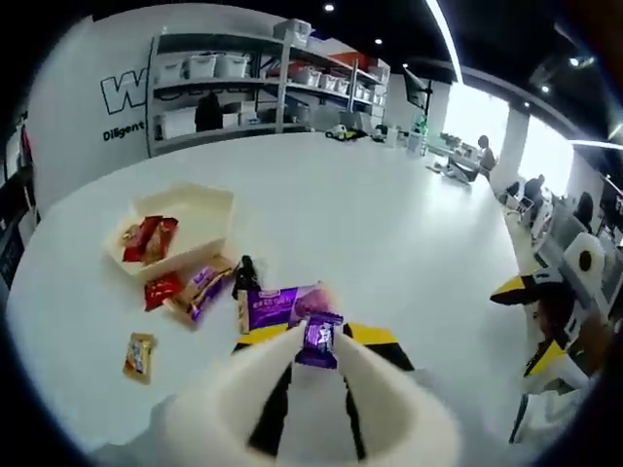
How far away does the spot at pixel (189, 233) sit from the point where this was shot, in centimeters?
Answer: Maybe 23.5 centimeters.
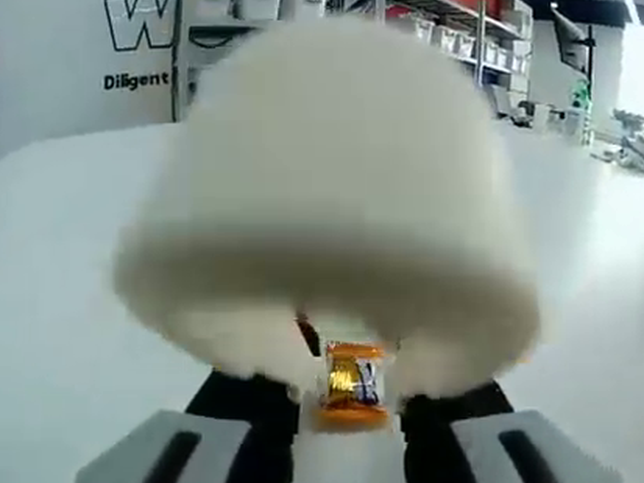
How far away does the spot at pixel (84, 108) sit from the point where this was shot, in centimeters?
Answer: Maybe 177.5 centimeters.
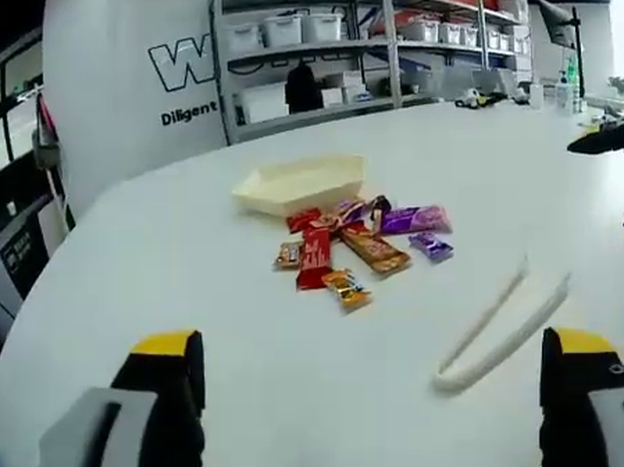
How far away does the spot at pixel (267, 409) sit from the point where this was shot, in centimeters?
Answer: Maybe 15.5 centimeters.
